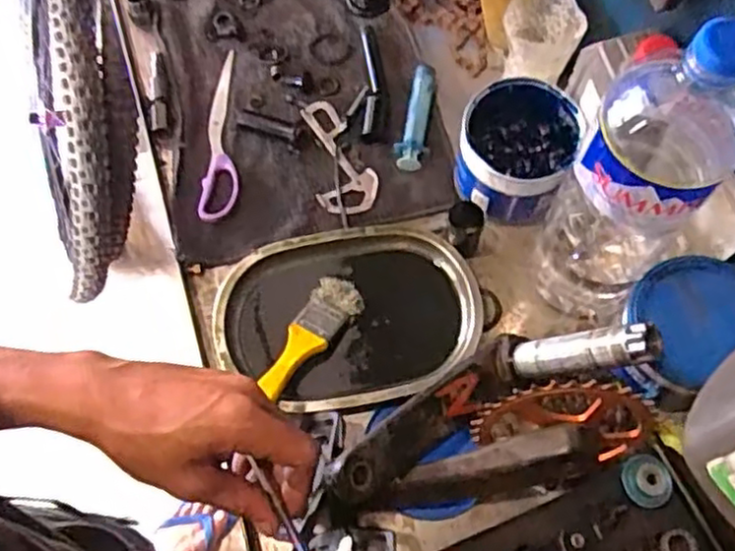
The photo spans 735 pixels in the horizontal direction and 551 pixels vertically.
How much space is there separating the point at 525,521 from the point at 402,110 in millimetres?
391

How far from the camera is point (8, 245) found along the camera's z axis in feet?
5.74

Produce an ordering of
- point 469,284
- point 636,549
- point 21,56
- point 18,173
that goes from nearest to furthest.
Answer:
point 636,549 < point 469,284 < point 21,56 < point 18,173

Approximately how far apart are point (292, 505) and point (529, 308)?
302mm

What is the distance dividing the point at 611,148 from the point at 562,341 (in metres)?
0.17

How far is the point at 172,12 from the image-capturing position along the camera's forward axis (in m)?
0.75

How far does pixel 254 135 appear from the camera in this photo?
68.5cm

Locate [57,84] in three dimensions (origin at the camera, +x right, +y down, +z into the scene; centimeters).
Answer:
(-46.5, -28.8, 106.8)

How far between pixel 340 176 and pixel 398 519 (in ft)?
1.04

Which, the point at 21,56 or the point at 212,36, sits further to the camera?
the point at 21,56

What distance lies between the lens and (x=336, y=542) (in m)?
0.52

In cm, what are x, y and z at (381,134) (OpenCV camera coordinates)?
(1.4, -13.6, 68.5)

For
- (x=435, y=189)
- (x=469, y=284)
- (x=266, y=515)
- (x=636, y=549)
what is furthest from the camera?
(x=435, y=189)

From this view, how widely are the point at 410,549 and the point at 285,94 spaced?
439mm

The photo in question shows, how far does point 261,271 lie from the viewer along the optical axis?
629 mm

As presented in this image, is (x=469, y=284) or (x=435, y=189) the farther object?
(x=435, y=189)

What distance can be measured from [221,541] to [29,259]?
35.32 inches

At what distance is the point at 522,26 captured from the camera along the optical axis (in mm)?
683

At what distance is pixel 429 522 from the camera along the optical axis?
559 mm

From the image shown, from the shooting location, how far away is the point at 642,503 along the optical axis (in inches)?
20.27

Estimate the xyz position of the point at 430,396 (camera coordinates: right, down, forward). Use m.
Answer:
(0.047, 0.091, 0.539)

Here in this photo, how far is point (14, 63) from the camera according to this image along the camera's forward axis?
1.54 meters

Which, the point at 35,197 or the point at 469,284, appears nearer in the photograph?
the point at 469,284
